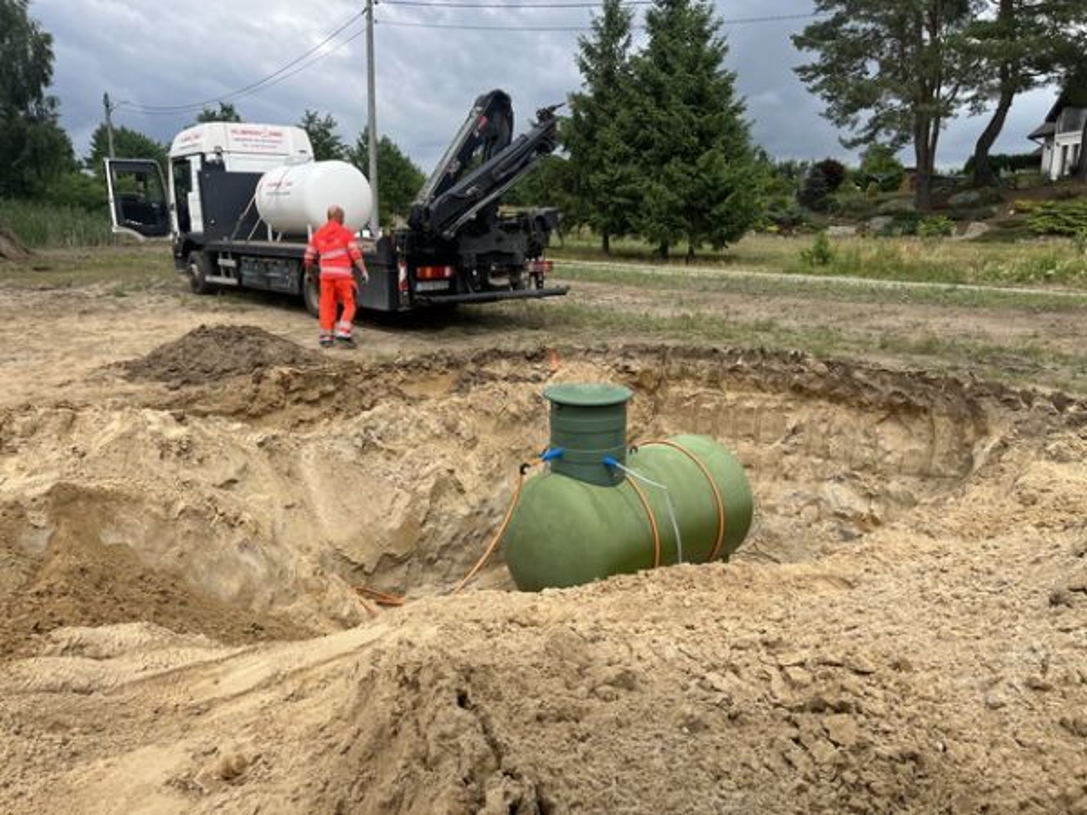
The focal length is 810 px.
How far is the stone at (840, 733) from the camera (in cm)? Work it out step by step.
Endpoints: (823, 727), (858, 727)
Real span ~ 12.2 cm
Apparent span = 858 - 823 = 35 px
Depth = focal length * real span / apparent span = 810 * 12.2 / 35 = 282.3 cm
